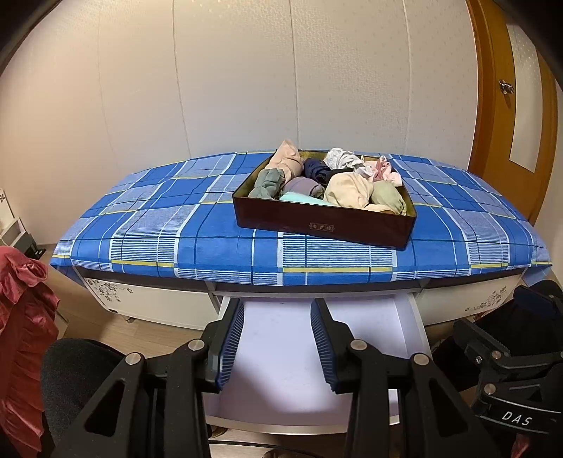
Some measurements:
1. Please tell me the depth of the point at (345, 240) as seen from the camera. No need to be exact. Spell it out.
Three hundred two millimetres.
2. Please tell me the depth of the point at (378, 236) as seen from the camera. No need to be exact. Spell it out.
Two hundred eighty-four millimetres.
3. Please tell me the depth of the point at (315, 116) as seen from the camera. No need to be exact. Spell it out.
Five hundred ninety-seven millimetres.
4. Please tell me the depth of the point at (318, 163) as seen from the camera. No need to be exact. Spell it out.
Four hundred fifty millimetres.
